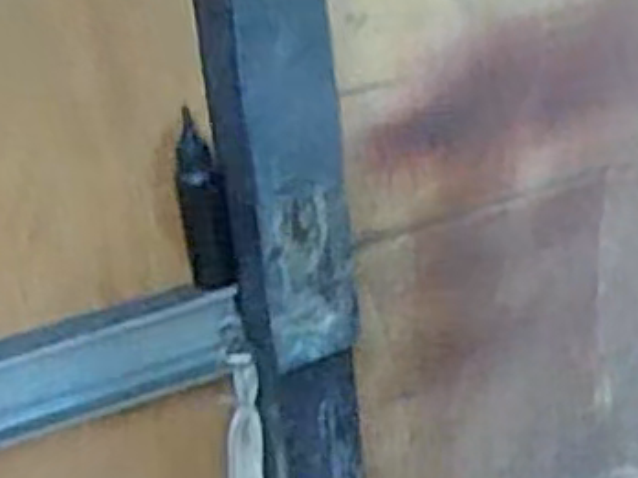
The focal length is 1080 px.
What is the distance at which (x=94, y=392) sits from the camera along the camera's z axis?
0.956 meters

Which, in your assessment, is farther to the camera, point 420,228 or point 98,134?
point 420,228

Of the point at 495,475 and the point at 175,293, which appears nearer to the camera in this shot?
the point at 175,293

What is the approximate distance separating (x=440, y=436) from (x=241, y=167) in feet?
1.397

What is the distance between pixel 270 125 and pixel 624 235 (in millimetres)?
518

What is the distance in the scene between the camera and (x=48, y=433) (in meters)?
0.943

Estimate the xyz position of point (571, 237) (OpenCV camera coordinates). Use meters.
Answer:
(0.263, -0.002, 1.132)

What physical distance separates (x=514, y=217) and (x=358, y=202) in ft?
0.664

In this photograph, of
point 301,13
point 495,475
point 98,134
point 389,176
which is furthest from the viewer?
point 495,475

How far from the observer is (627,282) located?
119.7cm

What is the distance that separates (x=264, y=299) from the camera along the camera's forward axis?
87.8 centimetres

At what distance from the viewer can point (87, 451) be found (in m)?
0.978

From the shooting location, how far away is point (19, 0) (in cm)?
84.6

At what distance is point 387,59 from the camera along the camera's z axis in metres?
0.956

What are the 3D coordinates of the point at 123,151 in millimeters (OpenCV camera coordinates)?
(-160, -72, 888)

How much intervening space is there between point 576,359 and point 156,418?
47.5 centimetres

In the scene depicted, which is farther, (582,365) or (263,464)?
(582,365)

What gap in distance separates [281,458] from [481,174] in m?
0.339

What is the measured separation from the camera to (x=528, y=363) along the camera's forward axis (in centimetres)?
115.5

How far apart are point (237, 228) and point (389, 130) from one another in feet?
0.631

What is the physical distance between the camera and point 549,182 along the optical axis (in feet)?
3.621

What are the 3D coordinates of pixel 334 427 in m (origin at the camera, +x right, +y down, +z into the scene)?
(0.013, 0.162, 0.927)

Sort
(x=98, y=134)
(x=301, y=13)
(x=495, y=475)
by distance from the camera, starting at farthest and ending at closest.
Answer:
(x=495, y=475)
(x=98, y=134)
(x=301, y=13)
